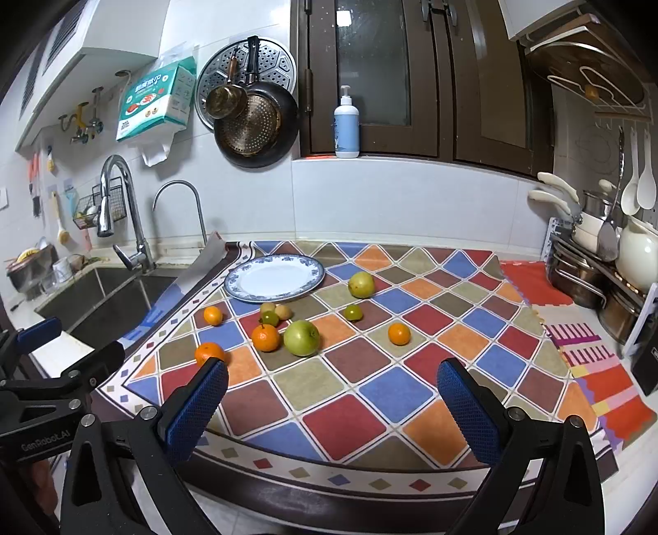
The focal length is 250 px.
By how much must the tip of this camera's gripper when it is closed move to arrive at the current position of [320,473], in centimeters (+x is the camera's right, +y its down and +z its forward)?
(-1.3, 14.4, 6.2)

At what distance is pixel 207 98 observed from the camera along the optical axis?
0.41 m

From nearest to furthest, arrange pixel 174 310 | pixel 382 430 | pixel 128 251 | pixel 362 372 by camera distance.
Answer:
pixel 382 430, pixel 362 372, pixel 174 310, pixel 128 251

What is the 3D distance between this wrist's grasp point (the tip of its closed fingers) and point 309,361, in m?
0.22

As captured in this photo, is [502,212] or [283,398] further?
[502,212]

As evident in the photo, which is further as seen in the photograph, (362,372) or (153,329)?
(153,329)

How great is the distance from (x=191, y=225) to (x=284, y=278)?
0.39 metres

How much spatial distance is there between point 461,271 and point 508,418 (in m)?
0.56

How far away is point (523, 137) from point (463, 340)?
627 millimetres

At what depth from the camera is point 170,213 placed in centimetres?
66.6

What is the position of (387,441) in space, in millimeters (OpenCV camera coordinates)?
(56, 164, 222)

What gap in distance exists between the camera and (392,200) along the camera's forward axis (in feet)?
1.90

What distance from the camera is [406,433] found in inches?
9.01

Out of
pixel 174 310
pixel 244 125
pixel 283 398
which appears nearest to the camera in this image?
pixel 283 398

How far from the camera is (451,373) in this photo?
0.09 metres

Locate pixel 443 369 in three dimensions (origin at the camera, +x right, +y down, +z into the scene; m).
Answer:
(0.049, 0.039, 0.101)

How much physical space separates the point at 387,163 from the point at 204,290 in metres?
0.51

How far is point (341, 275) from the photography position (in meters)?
0.56

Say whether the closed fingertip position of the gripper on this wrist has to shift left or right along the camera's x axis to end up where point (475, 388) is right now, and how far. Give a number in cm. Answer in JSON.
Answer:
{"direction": "right", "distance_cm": 5.2}

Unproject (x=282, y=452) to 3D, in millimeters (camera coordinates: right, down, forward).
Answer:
(-51, 172, 212)

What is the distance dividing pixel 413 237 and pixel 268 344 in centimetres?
45.2

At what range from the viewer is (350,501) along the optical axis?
0.16 metres

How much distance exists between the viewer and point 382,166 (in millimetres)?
543

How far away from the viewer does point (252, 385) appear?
292 millimetres

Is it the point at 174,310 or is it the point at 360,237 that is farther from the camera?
the point at 360,237

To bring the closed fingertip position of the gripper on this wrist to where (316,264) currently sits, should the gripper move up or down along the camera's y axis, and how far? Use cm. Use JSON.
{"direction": "up", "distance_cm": 7.8}

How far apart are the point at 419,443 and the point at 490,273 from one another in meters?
0.48
